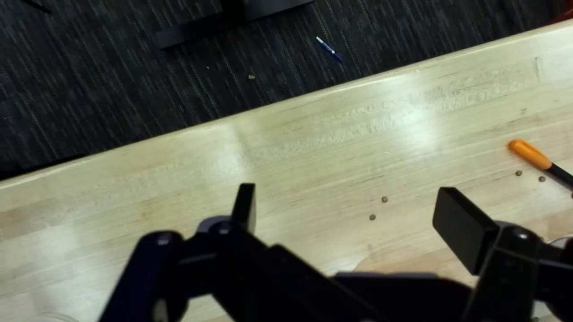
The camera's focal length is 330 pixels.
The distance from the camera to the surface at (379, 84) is 0.308 m.
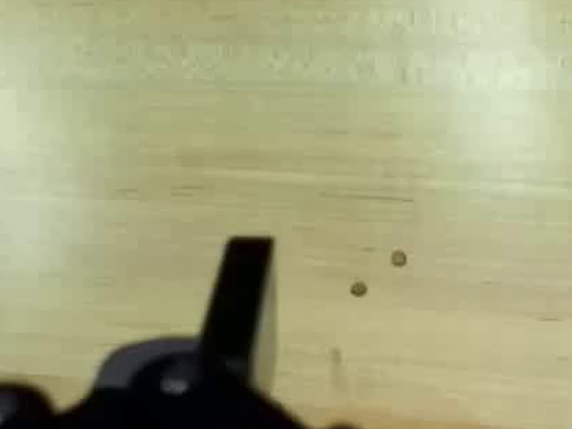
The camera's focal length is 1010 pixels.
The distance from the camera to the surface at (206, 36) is 0.372 m.
